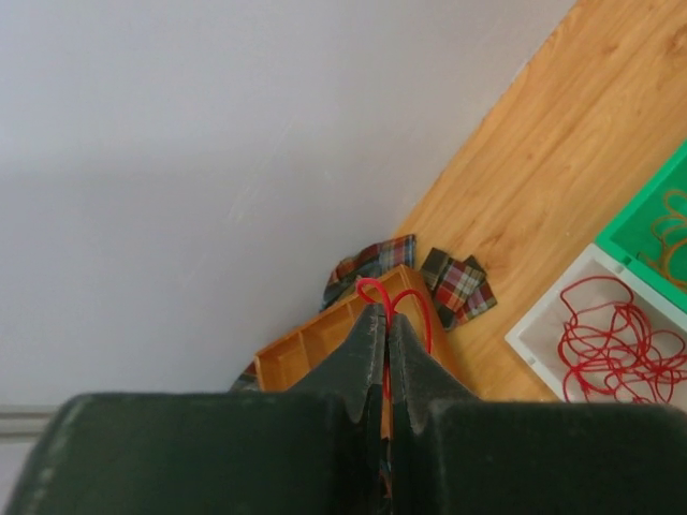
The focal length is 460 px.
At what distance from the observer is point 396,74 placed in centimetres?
51.8

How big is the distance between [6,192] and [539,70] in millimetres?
587

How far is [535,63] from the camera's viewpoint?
57.5 centimetres

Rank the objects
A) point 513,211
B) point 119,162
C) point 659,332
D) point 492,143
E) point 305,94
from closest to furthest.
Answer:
point 659,332 → point 119,162 → point 305,94 → point 513,211 → point 492,143

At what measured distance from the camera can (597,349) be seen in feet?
1.385

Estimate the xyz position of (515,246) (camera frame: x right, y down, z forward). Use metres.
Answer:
(0.204, -0.013, 0.532)

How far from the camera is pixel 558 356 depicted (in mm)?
416

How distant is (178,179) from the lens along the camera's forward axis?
0.488 meters

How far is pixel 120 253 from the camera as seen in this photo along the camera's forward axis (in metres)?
0.510

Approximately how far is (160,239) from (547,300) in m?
0.404

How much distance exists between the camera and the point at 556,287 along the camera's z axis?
407mm

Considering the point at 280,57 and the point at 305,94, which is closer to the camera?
the point at 280,57

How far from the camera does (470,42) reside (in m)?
0.532

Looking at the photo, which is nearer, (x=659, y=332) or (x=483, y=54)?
(x=659, y=332)

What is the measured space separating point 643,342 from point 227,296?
47.6 cm

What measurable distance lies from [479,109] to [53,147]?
0.475 meters

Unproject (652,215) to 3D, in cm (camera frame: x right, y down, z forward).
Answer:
(27.4, -3.8, 38.4)

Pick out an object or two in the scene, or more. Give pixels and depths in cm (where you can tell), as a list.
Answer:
- red cable (390, 308)
- white bin (554, 293): 40.7 cm
